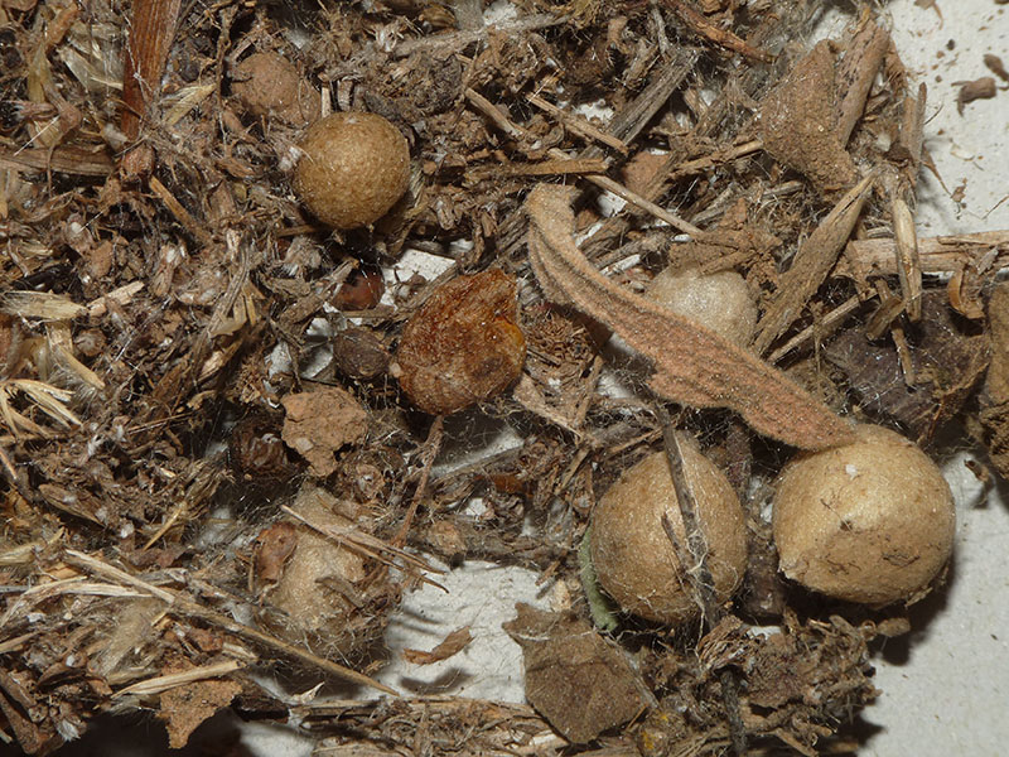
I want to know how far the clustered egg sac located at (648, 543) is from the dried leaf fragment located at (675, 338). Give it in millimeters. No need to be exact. About 10 mm
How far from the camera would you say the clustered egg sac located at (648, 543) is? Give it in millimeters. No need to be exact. About 60 mm
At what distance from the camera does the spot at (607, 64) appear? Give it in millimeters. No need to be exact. About 66 mm
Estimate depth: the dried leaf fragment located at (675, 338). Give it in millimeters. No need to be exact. About 62 mm
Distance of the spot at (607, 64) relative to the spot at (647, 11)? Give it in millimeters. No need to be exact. About 3 mm
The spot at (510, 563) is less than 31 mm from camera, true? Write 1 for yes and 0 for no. 0
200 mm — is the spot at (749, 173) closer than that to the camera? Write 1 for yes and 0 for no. 1
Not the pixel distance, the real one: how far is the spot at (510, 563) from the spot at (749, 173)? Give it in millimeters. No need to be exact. About 24 mm
